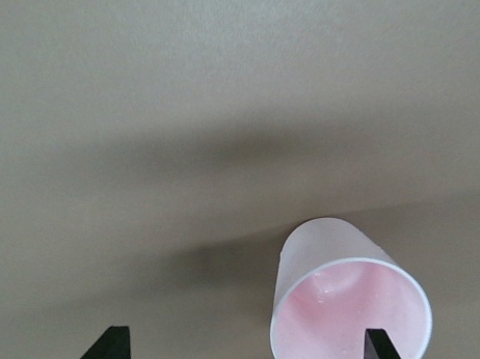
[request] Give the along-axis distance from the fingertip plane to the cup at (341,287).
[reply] About 9.9cm, forward only.
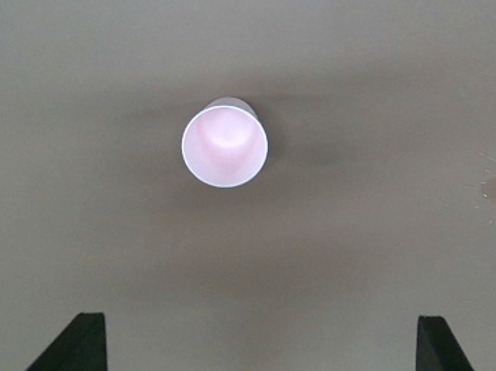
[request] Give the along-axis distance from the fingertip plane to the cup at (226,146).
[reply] About 38.4cm, forward only.
